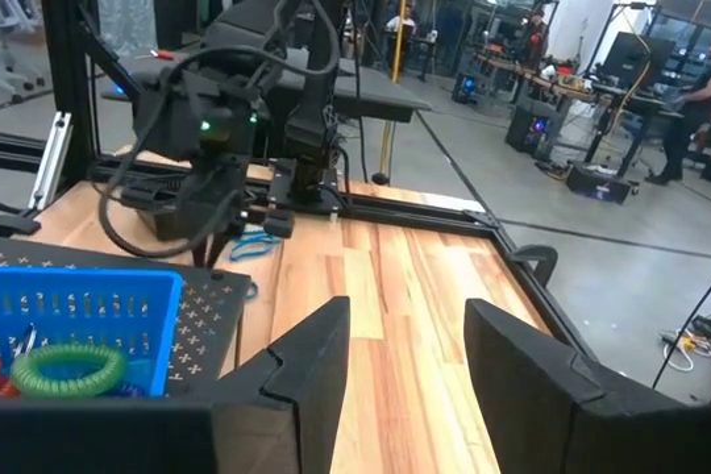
Measure the gap from the fingertips to the blue bin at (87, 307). Reply in plain English.
21.1 centimeters, roughly.
